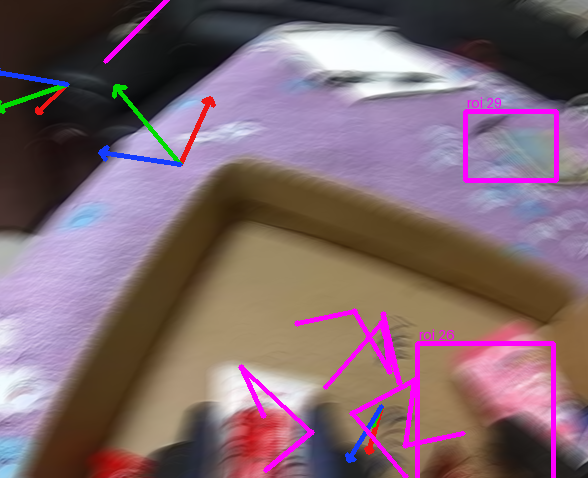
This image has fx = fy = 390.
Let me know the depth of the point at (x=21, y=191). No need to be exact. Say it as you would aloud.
Forty inches

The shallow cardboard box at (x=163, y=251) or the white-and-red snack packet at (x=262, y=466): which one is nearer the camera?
The white-and-red snack packet

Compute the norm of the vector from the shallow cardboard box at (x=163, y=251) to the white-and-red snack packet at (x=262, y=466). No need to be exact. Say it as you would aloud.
Four inches

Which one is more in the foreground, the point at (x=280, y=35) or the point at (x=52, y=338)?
The point at (x=52, y=338)

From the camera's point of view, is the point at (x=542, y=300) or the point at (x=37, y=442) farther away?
The point at (x=542, y=300)

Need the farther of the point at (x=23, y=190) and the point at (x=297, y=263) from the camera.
The point at (x=23, y=190)

